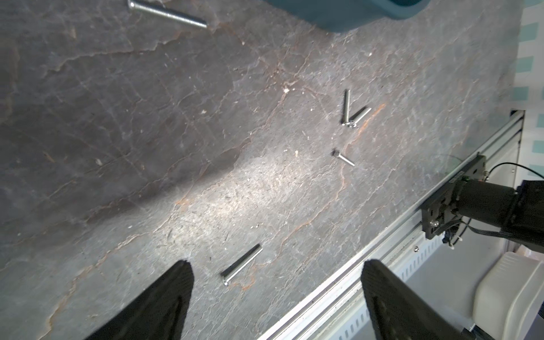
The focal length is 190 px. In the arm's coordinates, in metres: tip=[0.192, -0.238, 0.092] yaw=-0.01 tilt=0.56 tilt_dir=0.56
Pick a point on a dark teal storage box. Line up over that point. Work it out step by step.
Dark teal storage box: at (339, 16)
Going straight down, the gripper lands at: (232, 213)
Offset right in the image ≈ 0.071 m
Offset up in the image ≈ 0.140 m
Image right, in the arm's axes = (cos(yaw), sin(yaw)) = (cos(-0.01), sin(-0.01)) = (1.000, -0.010)
Image up, in the arm's axes = (-sin(yaw), cos(yaw)) = (0.010, 1.000)
Move = offset right · image right + offset up · image up = 0.071 · (1.000, -0.010) + 0.140 · (0.010, 1.000) = (0.072, 0.139) m
Target = tip + move = (0.192, -0.238) + (0.072, 0.139) = (0.264, -0.099) m
Length of the move = √(0.072² + 0.139²) = 0.157 m
Lined up already (within 0.02 m)? 0.157 ≥ 0.02, so no
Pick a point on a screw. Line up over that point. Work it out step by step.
Screw: at (337, 153)
Going straight down, the gripper lands at: (232, 213)
Offset right in the image ≈ 0.111 m
Offset up in the image ≈ 0.042 m
Image right, in the arm's axes = (cos(yaw), sin(yaw)) = (cos(-0.01), sin(-0.01)) = (1.000, -0.010)
Image up, in the arm's axes = (-sin(yaw), cos(yaw)) = (0.010, 1.000)
Move = offset right · image right + offset up · image up = 0.111 · (1.000, -0.010) + 0.042 · (0.010, 1.000) = (0.111, 0.041) m
Target = tip + move = (0.192, -0.238) + (0.111, 0.041) = (0.303, -0.197) m
Length of the move = √(0.111² + 0.041²) = 0.118 m
Lined up already (within 0.02 m)? 0.118 ≥ 0.02, so no
